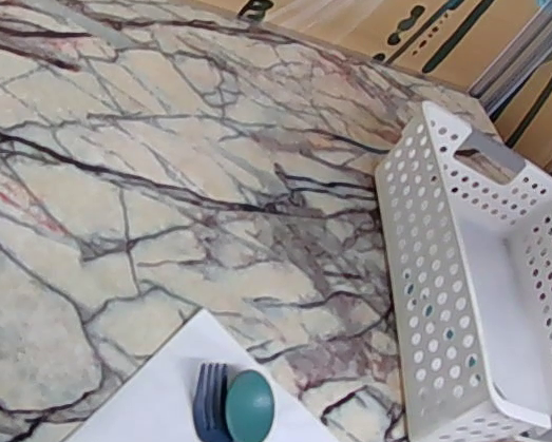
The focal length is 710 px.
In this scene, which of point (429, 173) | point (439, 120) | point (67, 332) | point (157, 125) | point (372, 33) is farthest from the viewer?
point (372, 33)

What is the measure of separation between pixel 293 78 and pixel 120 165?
252 millimetres

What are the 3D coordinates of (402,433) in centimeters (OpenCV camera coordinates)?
(9.0, 14.5, 46.1)

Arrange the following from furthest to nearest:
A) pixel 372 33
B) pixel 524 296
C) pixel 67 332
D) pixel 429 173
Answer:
pixel 372 33 → pixel 524 296 → pixel 429 173 → pixel 67 332

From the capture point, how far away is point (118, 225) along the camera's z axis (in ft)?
1.39

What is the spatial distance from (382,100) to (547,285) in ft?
0.86

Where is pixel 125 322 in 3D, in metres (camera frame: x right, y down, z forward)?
(-0.083, 0.057, 0.386)

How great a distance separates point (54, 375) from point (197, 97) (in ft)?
0.91

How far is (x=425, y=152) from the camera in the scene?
1.837 feet

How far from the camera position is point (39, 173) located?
41.0 centimetres

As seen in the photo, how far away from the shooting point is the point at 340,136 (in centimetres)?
64.0

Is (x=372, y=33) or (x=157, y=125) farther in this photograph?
(x=372, y=33)

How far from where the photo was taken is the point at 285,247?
0.50 meters

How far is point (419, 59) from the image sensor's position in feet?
2.83

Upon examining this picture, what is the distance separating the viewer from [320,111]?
646mm

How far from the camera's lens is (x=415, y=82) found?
81.8 cm

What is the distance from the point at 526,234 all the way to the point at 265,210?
324 mm

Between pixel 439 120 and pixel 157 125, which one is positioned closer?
pixel 157 125

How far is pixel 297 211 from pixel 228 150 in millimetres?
69

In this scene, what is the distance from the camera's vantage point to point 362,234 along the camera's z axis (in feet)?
1.86

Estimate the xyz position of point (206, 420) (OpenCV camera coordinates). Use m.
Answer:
(-0.035, 0.109, 0.372)

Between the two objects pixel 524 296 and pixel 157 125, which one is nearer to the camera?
pixel 157 125

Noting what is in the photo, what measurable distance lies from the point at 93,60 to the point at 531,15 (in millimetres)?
620
